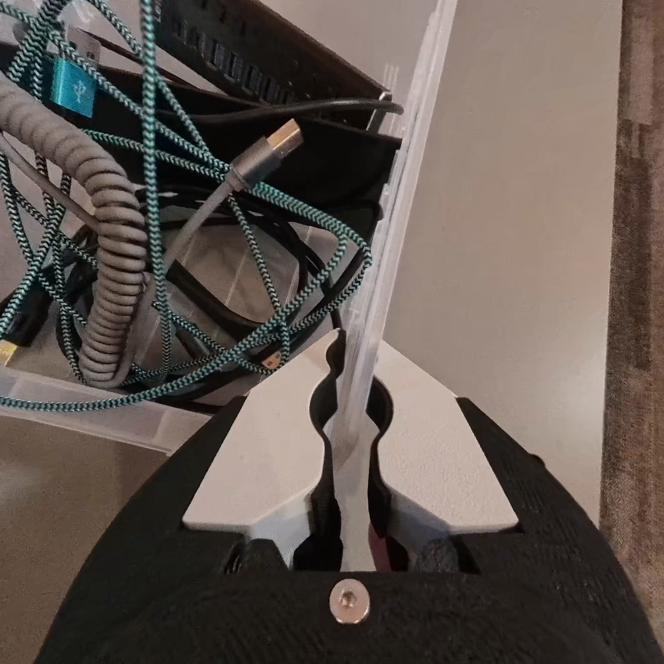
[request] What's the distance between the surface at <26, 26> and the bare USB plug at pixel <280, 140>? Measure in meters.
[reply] roughly 0.099 m
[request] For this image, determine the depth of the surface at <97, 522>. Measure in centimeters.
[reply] roughly 17.0 cm
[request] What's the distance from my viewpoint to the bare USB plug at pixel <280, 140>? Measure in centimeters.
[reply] roughly 13.1 cm
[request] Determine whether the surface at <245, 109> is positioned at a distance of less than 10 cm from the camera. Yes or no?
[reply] no
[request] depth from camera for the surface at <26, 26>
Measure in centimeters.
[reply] roughly 14.1 cm
